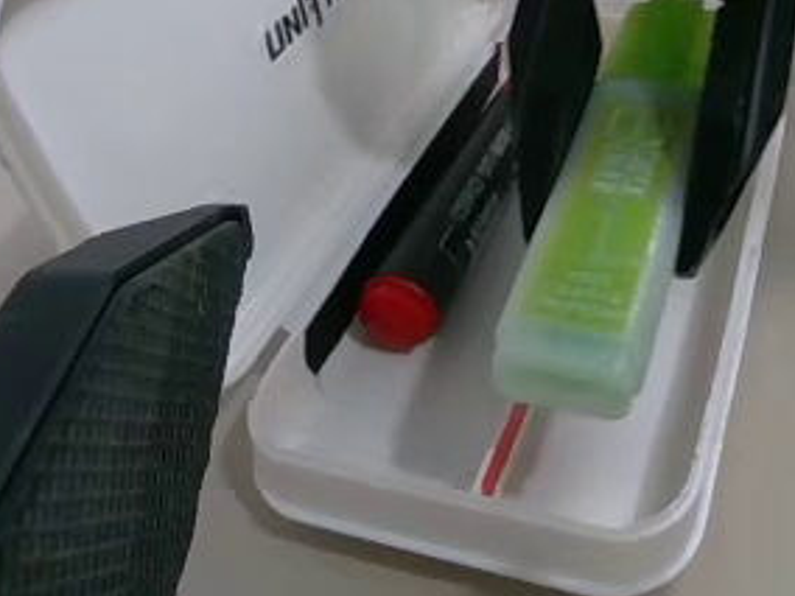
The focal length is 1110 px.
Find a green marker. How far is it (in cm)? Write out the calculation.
Position in the image: (589, 295)
Edges: (559, 188), (678, 220)
Size in pixels = √((678 - 559)² + (220 - 188)²) = 123 px
Physical size ≈ 2.3 cm
Distance from the camera = focal length · physical size / size in pixels = 1110 · 2.3 / 123 = 20.8 cm
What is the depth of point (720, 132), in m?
0.20
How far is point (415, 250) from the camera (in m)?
0.22
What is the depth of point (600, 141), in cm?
21.3
